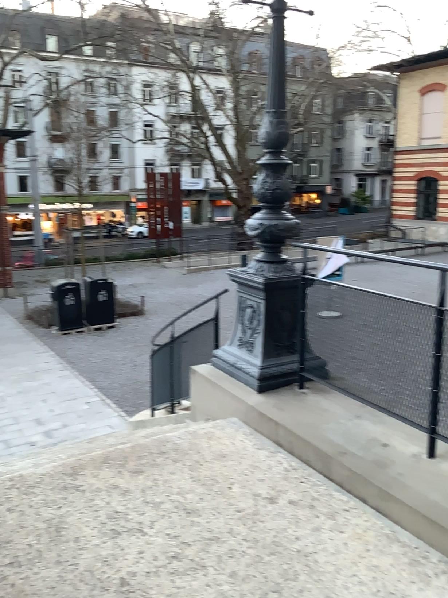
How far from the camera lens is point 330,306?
12.0 ft

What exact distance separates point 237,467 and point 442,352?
1269 millimetres

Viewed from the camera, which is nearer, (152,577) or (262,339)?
(152,577)

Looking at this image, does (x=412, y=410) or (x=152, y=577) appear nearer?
(x=152, y=577)

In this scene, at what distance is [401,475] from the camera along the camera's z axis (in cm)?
289

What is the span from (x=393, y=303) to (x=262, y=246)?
116 cm

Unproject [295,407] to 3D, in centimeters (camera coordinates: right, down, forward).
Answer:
(45, 68, 370)

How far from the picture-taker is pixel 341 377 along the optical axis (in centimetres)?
365

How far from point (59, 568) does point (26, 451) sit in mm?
1106

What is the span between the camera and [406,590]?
7.59 feet

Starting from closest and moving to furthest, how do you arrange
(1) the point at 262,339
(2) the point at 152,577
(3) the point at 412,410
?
(2) the point at 152,577 → (3) the point at 412,410 → (1) the point at 262,339

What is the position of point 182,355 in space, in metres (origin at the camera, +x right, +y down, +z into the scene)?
(-0.32, 0.44, 4.54)

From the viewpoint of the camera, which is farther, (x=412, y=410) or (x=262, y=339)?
(x=262, y=339)

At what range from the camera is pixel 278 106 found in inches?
150

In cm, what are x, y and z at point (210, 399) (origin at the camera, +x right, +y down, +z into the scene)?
(-10, 72, 420)

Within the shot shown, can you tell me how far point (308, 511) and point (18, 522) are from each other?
1.37 metres

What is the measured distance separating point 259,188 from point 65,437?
6.80ft

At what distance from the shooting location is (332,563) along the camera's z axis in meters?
2.48

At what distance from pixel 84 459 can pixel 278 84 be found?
2.63 metres

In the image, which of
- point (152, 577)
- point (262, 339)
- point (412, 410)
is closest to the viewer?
point (152, 577)

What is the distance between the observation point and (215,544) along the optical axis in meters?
2.61

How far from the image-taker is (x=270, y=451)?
3468mm

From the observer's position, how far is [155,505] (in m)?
2.91
